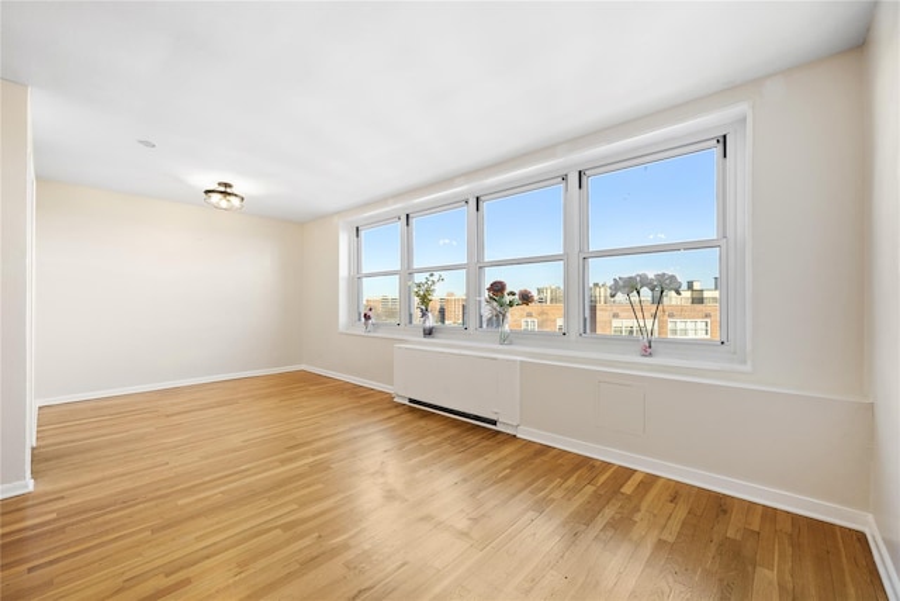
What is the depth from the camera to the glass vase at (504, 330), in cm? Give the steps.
Opposite edges: (503, 313), (504, 344)
Actual size parallel to the image plane ≈ 33.5 cm
Apparent size = √((504 - 503)² + (344 - 313)²) = 31 px
Focal length ≈ 360 px
Distance = focal length · actual size / apparent size = 360 · 33.5 / 31 = 389.0 cm
